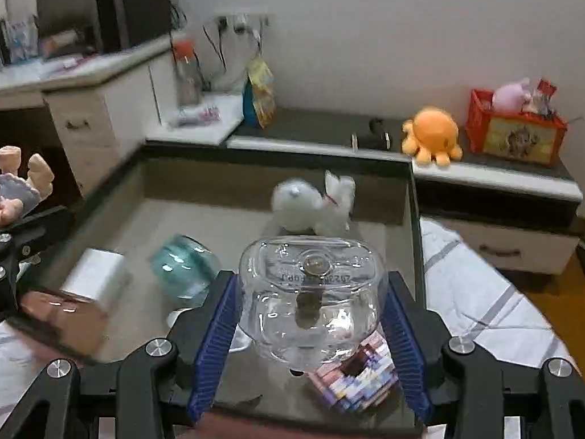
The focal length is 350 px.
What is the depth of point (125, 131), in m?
1.02
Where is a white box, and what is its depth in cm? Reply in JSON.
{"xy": [94, 275], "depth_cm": 23.5}
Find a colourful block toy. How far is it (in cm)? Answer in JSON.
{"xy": [360, 378], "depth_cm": 17.2}
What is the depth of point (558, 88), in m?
1.02
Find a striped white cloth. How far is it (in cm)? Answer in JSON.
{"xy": [478, 280], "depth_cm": 25.4}
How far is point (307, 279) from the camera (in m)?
0.11
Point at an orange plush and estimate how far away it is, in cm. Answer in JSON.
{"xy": [430, 135], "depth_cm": 96.6}
